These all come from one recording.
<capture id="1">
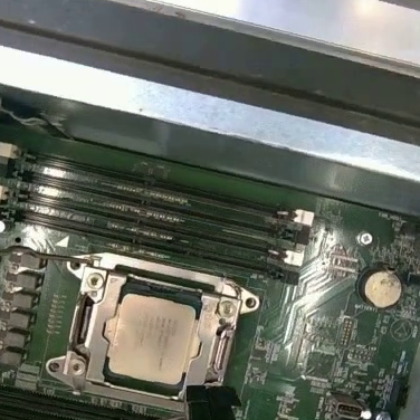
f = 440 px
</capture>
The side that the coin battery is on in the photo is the right.
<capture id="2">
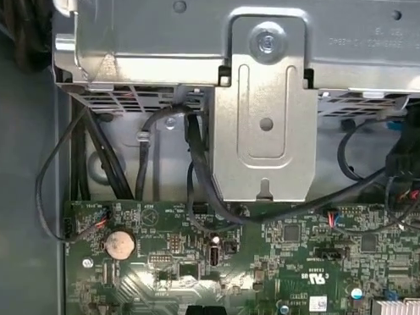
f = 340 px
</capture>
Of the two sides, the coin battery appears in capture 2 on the left.
